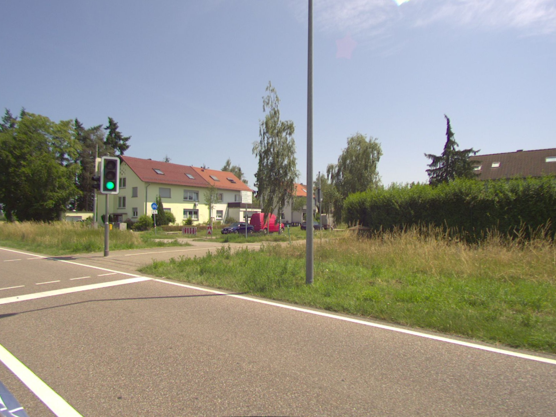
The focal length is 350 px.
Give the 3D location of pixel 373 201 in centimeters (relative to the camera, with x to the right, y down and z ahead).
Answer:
(589, -43, 2170)

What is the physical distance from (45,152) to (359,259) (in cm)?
5906

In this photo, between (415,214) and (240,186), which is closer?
(415,214)

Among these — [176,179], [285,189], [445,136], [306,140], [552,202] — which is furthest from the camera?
[176,179]

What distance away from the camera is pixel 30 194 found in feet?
164

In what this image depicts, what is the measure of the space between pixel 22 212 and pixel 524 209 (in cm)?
6148

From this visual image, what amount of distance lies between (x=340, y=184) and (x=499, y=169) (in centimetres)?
1854

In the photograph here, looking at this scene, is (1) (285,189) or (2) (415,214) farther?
(1) (285,189)

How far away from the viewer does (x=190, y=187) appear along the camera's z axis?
5065cm

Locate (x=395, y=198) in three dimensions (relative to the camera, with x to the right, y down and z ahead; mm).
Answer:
(6258, -534, 18833)

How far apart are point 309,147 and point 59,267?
8.99 m

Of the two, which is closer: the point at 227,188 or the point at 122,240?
the point at 122,240

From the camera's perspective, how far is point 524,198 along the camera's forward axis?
48.6 ft

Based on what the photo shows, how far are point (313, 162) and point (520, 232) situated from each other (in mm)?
12085

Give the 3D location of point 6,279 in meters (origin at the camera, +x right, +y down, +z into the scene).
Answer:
(-6.79, 1.72, 8.39)

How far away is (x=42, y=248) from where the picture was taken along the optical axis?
17.0 m

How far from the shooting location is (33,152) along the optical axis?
51.3 m

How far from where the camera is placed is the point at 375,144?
3986cm

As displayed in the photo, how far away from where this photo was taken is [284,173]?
26299 millimetres

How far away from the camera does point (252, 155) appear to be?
90.3 ft

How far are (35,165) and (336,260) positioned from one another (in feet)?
171

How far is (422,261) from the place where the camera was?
9156 millimetres

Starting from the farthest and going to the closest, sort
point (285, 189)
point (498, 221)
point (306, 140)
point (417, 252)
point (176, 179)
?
1. point (176, 179)
2. point (285, 189)
3. point (498, 221)
4. point (417, 252)
5. point (306, 140)
